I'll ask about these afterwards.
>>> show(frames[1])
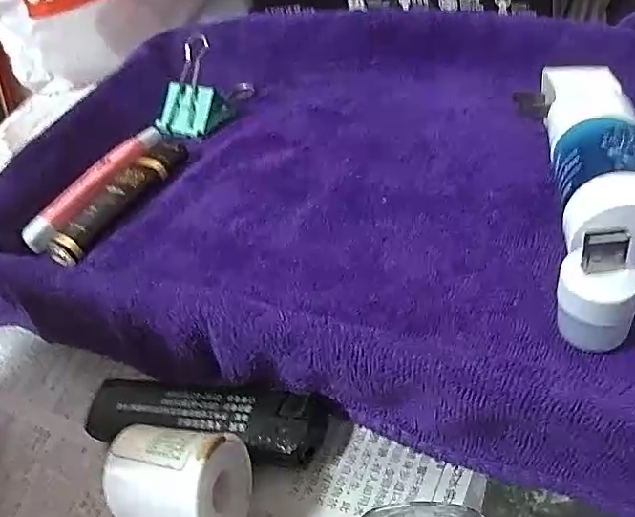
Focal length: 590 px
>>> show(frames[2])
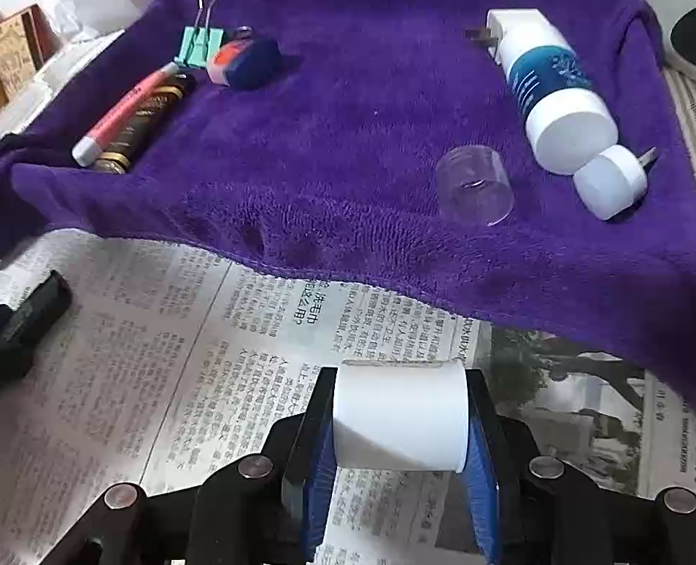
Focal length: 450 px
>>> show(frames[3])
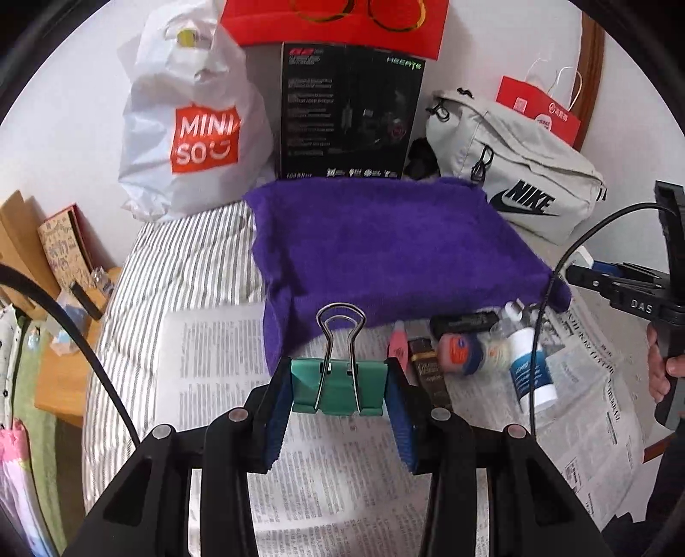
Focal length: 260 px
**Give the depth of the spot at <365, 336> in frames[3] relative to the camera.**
224mm.

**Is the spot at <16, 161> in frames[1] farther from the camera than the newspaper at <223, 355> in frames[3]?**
Yes.

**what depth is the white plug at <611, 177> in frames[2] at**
137mm.

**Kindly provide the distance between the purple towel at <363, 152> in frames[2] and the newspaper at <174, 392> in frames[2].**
125mm.

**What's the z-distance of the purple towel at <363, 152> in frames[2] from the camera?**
189mm.

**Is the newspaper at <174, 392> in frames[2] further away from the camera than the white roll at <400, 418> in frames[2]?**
Yes.

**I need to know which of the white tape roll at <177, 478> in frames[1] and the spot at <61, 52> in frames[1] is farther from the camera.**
The spot at <61, 52> in frames[1].

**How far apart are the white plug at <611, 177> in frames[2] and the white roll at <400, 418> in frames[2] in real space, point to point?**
114mm.

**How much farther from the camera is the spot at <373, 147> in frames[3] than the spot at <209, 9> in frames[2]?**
133mm.

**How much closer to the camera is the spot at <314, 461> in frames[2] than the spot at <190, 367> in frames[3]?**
107mm.

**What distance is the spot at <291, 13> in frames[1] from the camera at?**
321mm.

